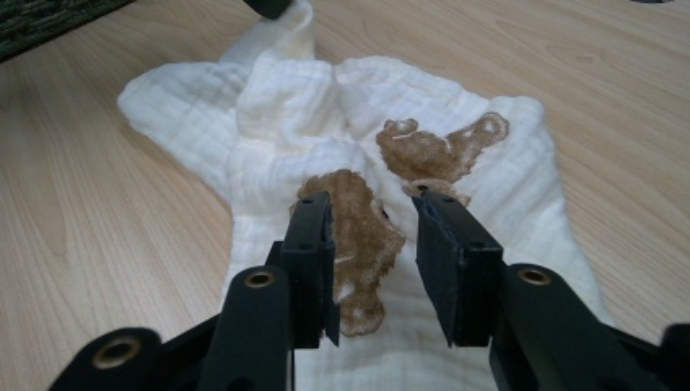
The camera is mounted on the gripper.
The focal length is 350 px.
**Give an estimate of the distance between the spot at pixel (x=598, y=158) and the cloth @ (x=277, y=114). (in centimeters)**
about 16.3 cm

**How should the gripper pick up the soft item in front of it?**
Pinch a raised fold and lift

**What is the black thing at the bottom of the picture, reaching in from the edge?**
The robot's gripper

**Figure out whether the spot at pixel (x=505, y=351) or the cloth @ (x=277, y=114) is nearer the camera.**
the spot at pixel (x=505, y=351)

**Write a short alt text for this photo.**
A black two-fingered gripper hovers over a crumpled white cloth with brown printed shapes on a wood-grain surface.

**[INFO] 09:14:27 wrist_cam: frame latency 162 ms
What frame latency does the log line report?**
The log line reports a frame latency of 162 ms.

